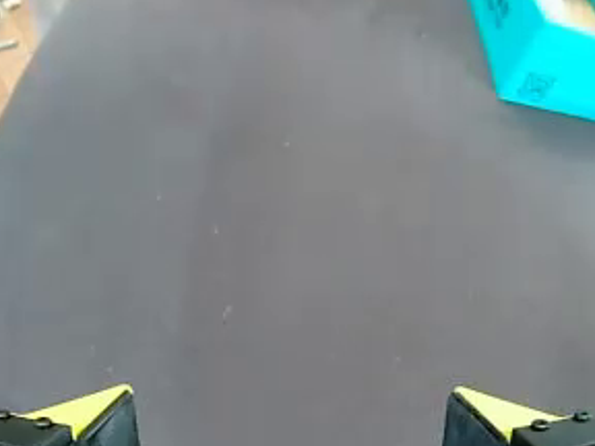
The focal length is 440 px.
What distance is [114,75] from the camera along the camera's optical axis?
496 mm

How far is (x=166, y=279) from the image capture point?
15.11 inches

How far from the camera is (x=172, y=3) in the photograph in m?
0.56

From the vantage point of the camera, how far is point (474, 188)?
43.6 cm

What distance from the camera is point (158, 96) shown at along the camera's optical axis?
1.574ft

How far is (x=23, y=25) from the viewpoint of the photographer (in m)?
1.68

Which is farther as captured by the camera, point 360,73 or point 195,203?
point 360,73

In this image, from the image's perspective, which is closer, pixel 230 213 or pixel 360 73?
pixel 230 213

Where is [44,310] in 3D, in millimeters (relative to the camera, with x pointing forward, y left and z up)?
(364, 245, -83)

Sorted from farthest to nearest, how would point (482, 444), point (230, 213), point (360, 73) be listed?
point (360, 73) → point (230, 213) → point (482, 444)

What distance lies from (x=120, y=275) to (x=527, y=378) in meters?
0.40

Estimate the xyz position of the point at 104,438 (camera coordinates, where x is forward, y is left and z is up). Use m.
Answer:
(0.089, 0.047, -0.052)

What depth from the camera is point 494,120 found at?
480 mm

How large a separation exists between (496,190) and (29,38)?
2.07 meters

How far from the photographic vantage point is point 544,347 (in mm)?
363

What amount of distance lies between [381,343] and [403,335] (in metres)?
0.02

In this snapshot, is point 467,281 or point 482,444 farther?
point 467,281

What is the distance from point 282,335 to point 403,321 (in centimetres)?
10.9

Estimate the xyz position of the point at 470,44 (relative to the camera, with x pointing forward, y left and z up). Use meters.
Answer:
(0.540, -0.241, 0.252)

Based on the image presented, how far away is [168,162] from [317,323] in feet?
0.74

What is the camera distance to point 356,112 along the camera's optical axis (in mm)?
473

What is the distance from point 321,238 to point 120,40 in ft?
1.29

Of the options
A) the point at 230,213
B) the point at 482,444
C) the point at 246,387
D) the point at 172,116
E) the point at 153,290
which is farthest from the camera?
the point at 172,116
